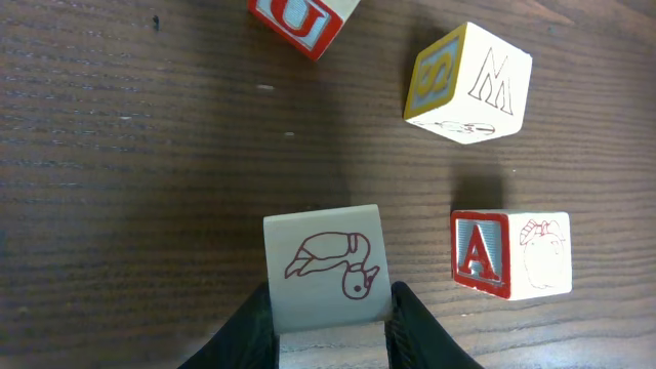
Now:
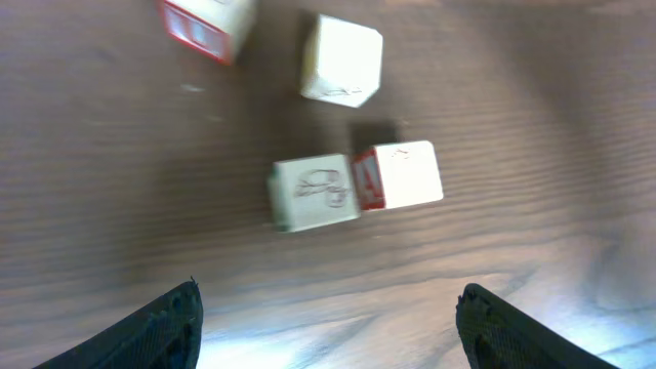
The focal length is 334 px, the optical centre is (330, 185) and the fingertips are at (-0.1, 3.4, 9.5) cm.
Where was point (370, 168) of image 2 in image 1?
[486, 236]
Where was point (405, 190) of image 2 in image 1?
[534, 276]
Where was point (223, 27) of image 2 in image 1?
[341, 12]
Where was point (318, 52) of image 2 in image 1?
[455, 71]
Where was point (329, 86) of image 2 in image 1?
[451, 116]
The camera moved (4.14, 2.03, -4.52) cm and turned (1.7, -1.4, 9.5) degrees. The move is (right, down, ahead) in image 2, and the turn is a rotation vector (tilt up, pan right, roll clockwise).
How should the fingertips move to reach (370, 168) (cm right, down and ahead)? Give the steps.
Match in image 1: (486, 236)
Lens distortion: small
Without the rotation = (486, 236) rotated by (-1.7, 1.4, -9.5) degrees = (504, 219)
Shift in x = 504 − 370 = 134 px
Pixels from centre = 504 − 330 = 174 px
Depth = (focal length × move right − pixels from centre × move ahead) ÷ shift = (334 × 4.14 − 174 × (-4.52)) ÷ 134 = (1382.76 − (-786.48)) ÷ 134 = 2169.24 ÷ 134 = 16.2 cm
Right of the camera = (x − centre x) × depth ÷ focal length = (370 − 330) × 16.2 ÷ 334 = 1.9 cm
Down from the camera = (y − centre y) × depth ÷ focal length = (168 − 185) × 16.2 ÷ 334 = -0.8 cm
Offset = (right, down, depth) − fingertips = (1.9, -0.8, 16.2) − (-0.1, 3.4, 9.5) = (2.0, -4.2, 6.7) cm
Between the fingers? no
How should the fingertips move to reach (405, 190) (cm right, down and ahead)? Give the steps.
Match in image 1: (534, 276)
Lens distortion: small
Without the rotation = (534, 276) rotated by (-1.7, 1.4, -9.5) degrees = (560, 252)
Shift in x = 560 − 405 = 155 px
Pixels from centre = 560 − 330 = 230 px
Depth = (focal length × move right − pixels from centre × move ahead) ÷ shift = (334 × 4.14 − 230 × (-4.52)) ÷ 155 = (1382.76 − (-1039.6)) ÷ 155 = 2422.36 ÷ 155 = 15.6 cm
Right of the camera = (x − centre x) × depth ÷ focal length = (405 − 330) × 15.6 ÷ 334 = 3.5 cm
Down from the camera = (y − centre y) × depth ÷ focal length = (190 − 185) × 15.6 ÷ 334 = 0.2 cm
Offset = (right, down, depth) − fingertips = (3.5, 0.2, 15.6) − (-0.1, 3.4, 9.5) = (3.6, -3.2, 6.1) cm
Between the fingers? no
